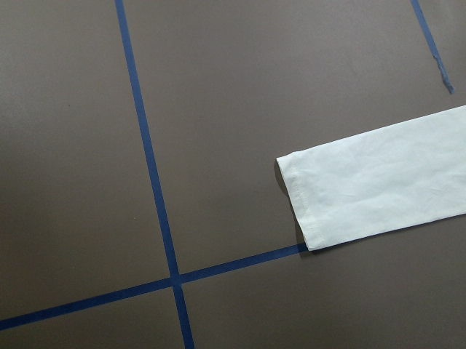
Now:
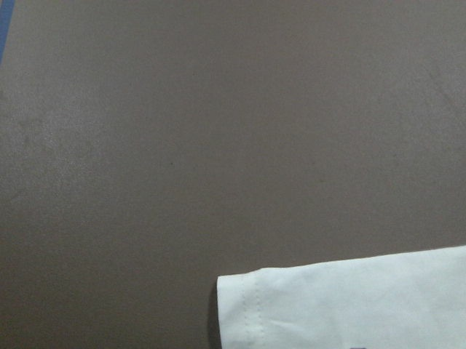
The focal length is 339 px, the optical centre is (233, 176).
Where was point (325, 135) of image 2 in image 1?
[308, 95]
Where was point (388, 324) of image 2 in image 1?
[340, 163]
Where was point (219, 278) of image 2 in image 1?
[277, 158]
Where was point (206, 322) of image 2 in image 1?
[275, 175]
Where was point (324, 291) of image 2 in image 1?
[317, 156]
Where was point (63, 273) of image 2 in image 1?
[211, 167]
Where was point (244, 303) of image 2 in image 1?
[289, 165]
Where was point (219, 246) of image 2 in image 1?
[274, 146]
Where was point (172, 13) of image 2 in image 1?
[223, 38]
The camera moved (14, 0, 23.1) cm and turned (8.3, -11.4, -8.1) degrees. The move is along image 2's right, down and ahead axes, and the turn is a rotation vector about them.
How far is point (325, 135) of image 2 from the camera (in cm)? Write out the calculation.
In image 1: (308, 95)
Lens distortion: small
With the camera's turn undone = (308, 95) rotated by (-8.3, 11.4, 8.1) degrees = (388, 158)
Shift in x = 388 - 325 = 63 px
Pixels from centre = 388 - 233 = 155 px
Depth = (focal length * move right - pixels from centre * move ahead) / shift = (339 * 14 - 155 * 23.1) / 63 = (4746 - 3580.5) / 63 = 1165.5 / 63 = 18.5 cm
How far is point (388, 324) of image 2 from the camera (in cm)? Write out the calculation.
In image 1: (340, 163)
Lens distortion: small
With the camera's turn undone = (340, 163) rotated by (-8.3, 11.4, 8.1) degrees = (419, 235)
Shift in y = 235 - 324 = -89 px
Pixels from centre = 235 - 176 = 59 px
Depth = (focal length * move down - pixels from centre * move ahead) / shift = (339 * 0 - 59 * 23.1) / (-89) = (0 - 1362.9) / (-89) = -1362.9 / (-89) = 15.3 cm
